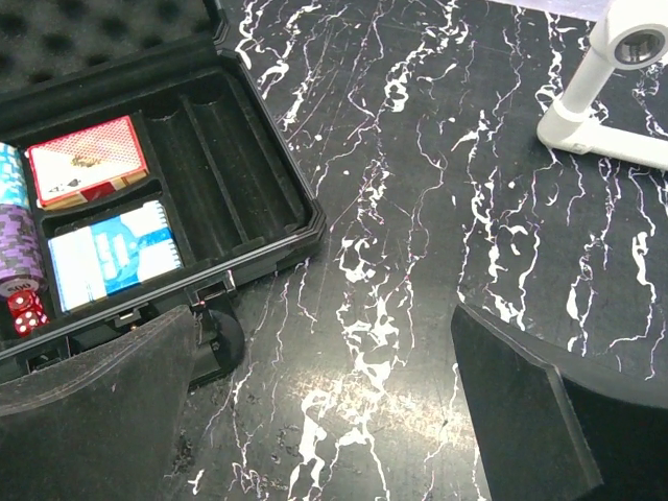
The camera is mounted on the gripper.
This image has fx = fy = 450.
Distance between the spot at 583,175 and the spot at 469,187 please
[centimetres]
11.4 cm
Could you estimate how far the spot at 469,187 is from the camera (centimetres)?
42.5 cm
What's the distance to the spot at 583,175 from the camera position (centimetres)?
43.3 cm
Is the spot at 211,368 nearer the camera than the spot at 530,181, or is it the reverse?
The spot at 211,368
